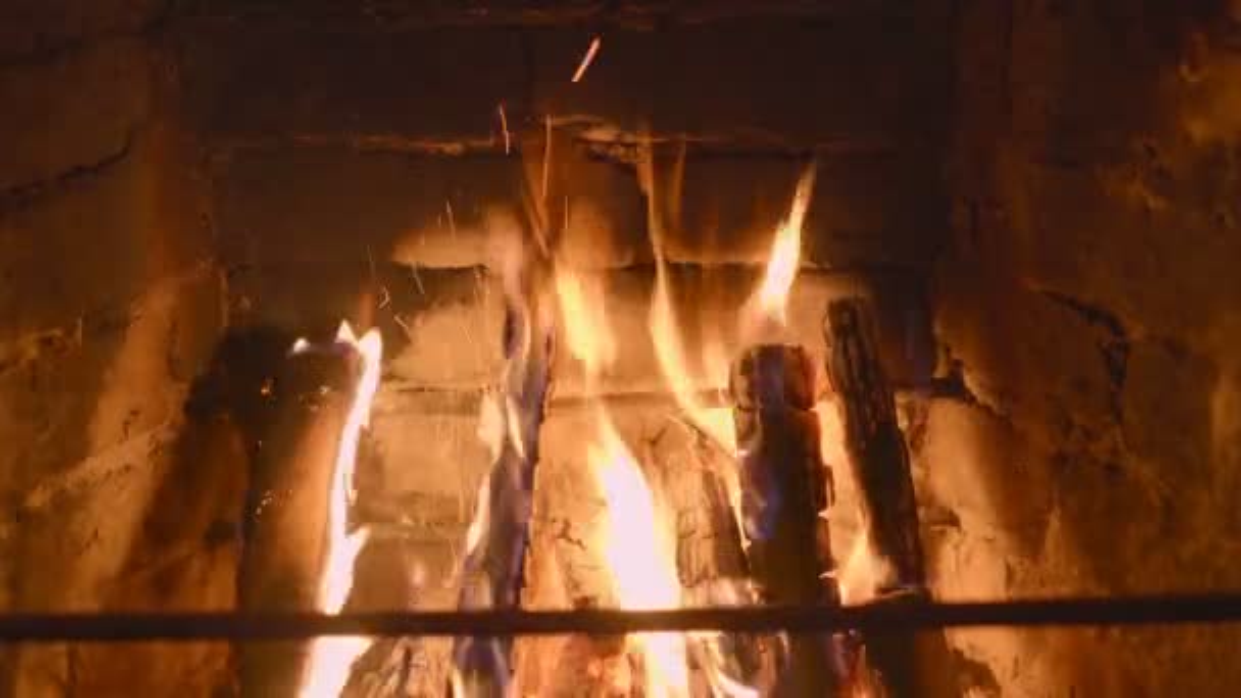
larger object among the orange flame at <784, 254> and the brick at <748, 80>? the brick
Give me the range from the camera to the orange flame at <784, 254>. 102.0 cm
